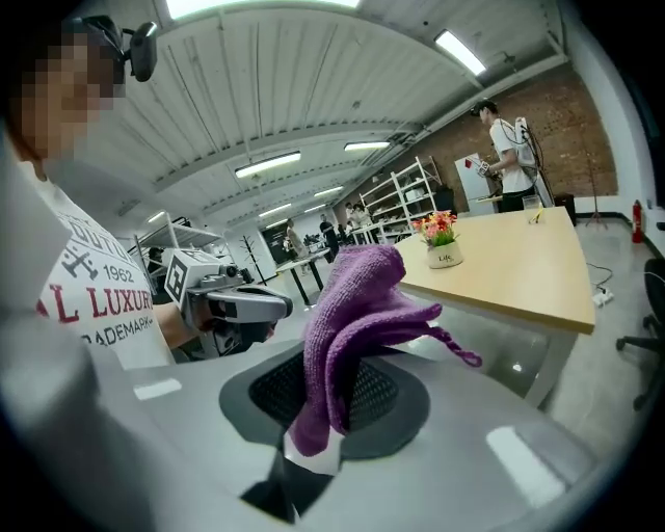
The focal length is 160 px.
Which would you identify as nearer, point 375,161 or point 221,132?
point 221,132

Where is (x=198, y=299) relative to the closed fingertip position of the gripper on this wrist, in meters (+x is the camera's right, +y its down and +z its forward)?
(-0.149, -0.008, 0.047)

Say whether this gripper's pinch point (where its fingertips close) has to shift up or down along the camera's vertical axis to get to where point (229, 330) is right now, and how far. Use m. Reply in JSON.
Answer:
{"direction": "down", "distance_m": 0.032}

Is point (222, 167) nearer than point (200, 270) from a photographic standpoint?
No

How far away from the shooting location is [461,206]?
319.3 cm

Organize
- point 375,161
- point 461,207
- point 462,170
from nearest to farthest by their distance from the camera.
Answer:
point 462,170
point 461,207
point 375,161

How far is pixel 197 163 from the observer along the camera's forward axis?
183.8cm

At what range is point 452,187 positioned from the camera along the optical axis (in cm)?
322.1

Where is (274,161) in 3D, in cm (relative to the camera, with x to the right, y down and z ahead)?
(-98.9, -183.4, 248.5)

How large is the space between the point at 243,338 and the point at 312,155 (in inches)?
170.56

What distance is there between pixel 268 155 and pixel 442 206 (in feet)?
12.931

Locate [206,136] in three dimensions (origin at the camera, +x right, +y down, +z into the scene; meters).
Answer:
(-1.731, -1.772, 1.499)

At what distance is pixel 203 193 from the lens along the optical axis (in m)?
2.867

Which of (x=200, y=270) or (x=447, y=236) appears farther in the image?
(x=447, y=236)

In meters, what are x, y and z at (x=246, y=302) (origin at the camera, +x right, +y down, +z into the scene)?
(-0.087, 0.043, 0.152)

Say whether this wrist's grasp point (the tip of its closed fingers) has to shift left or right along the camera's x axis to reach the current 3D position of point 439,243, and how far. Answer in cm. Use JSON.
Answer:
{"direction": "right", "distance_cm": 39.3}

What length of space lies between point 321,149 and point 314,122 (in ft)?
3.594

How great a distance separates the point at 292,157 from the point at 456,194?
4023 mm

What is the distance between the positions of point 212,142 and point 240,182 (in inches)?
66.46

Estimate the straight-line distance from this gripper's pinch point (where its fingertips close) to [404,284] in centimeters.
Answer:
51.4

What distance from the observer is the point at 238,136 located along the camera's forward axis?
1.851 metres

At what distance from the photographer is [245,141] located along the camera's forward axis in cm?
185.8

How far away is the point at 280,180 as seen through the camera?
13.668 ft

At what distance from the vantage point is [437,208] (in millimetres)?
3203

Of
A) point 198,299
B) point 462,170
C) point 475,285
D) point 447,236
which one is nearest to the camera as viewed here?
point 198,299

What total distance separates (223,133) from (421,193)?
4536 millimetres

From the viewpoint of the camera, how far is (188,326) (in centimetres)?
14.8
